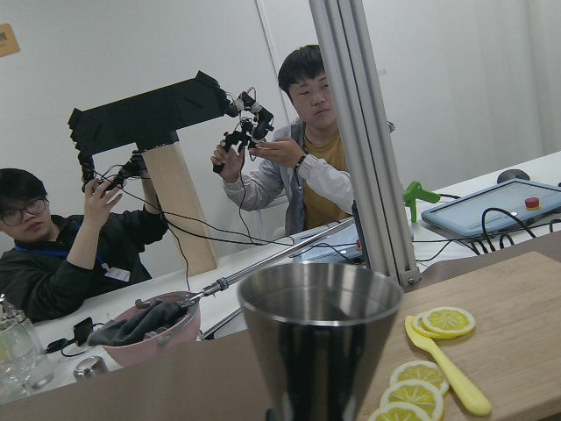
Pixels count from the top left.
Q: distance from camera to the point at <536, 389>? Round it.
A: 14in
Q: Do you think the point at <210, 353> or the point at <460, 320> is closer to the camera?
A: the point at <460, 320>
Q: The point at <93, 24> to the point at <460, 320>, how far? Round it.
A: 95in
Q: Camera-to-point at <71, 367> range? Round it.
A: 35in
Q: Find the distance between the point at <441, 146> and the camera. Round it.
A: 103in
